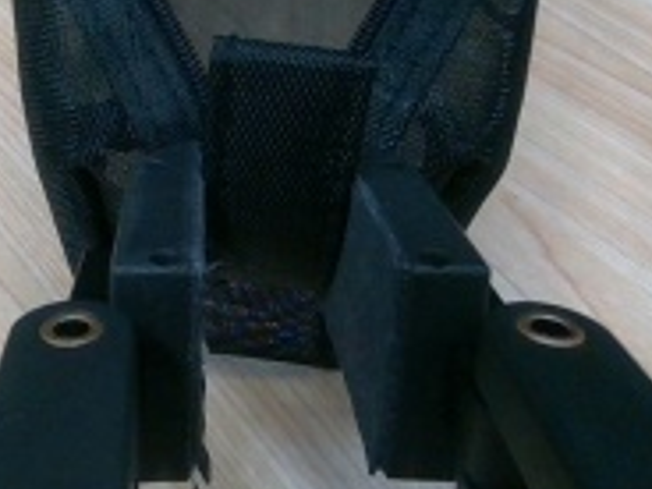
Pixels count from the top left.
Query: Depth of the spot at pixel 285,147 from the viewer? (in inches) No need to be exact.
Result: Maybe 4 inches.
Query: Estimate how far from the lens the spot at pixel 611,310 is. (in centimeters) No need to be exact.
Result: 17 centimeters.
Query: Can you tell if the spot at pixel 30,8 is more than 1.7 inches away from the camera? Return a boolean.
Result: True
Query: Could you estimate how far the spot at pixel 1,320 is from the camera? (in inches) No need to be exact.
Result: It's roughly 6 inches from the lens.
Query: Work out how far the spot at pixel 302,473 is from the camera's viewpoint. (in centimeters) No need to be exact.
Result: I'd say 15 centimeters.
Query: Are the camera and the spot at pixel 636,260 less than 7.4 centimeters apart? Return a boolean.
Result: False
